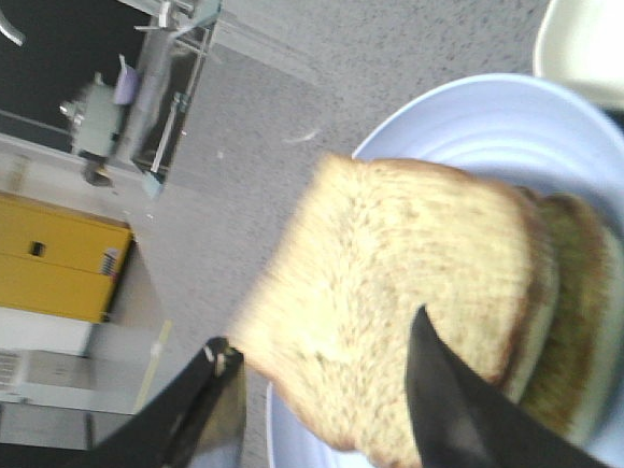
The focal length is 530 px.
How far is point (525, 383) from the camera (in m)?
0.16
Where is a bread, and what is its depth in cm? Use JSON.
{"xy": [386, 238], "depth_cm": 19.8}
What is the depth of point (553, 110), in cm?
18.3
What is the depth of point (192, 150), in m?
0.79
